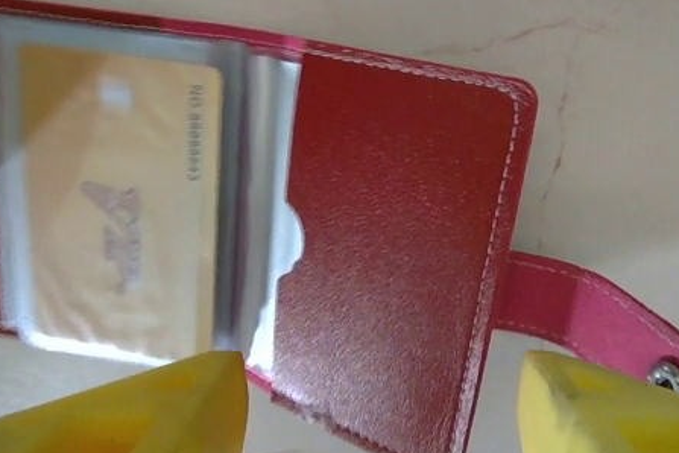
[INFO] the yellow card @ [120, 129] left-right relation to gripper: left
[INFO] axial distance tip to the red card holder @ [410, 149] (millimetres): 64
[INFO] approach-axis distance from the gripper tips to the yellow card @ [120, 129] (millimetres): 71
[INFO] sideways and up-down TCP shift to the red card holder @ [410, 149] (millimetres; positive means right and down): (7, -11)
